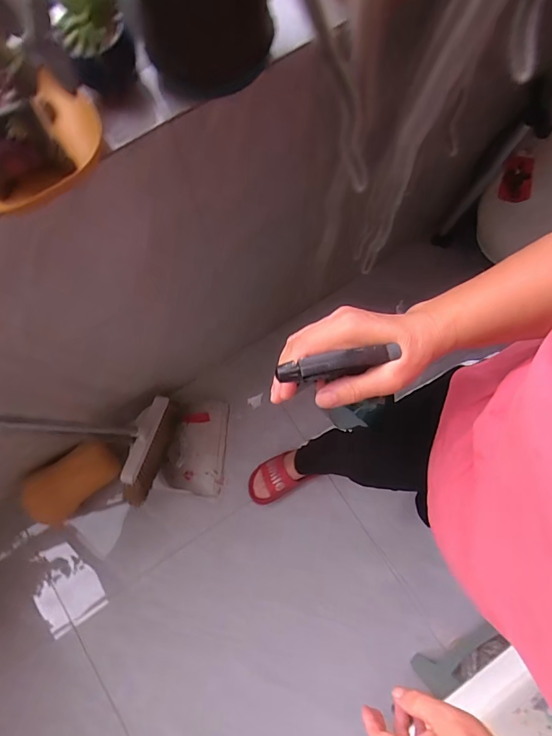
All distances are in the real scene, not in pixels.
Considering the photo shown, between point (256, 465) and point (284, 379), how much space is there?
103.3 centimetres

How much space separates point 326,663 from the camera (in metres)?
1.18

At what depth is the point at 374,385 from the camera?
1.008 ft

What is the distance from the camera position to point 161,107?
0.43 metres

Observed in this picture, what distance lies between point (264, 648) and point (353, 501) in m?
0.48

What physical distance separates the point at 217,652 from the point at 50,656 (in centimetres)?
48.3

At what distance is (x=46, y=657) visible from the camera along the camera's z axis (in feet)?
3.92

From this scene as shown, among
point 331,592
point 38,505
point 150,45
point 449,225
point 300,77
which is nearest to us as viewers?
point 150,45

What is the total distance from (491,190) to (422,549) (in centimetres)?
103.0

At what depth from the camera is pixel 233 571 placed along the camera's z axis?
4.012ft

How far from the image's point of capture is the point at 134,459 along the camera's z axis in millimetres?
1001

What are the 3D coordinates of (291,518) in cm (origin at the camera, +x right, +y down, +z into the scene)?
(4.7, 44.8, 124.3)

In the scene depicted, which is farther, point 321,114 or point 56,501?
point 56,501

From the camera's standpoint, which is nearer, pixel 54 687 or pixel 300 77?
pixel 300 77

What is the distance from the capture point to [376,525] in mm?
1234

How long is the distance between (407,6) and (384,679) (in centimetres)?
144.2

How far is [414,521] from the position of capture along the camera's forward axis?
1.22 m

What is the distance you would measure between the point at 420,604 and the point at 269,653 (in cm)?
45.0

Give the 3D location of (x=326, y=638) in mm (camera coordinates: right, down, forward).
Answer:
(145, 774, 1196)

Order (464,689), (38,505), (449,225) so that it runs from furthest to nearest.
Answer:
(449,225) > (38,505) > (464,689)

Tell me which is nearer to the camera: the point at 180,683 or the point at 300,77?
the point at 300,77

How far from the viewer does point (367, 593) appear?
1.21 metres

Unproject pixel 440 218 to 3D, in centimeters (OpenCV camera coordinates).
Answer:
(60.0, -54.4, 152.3)
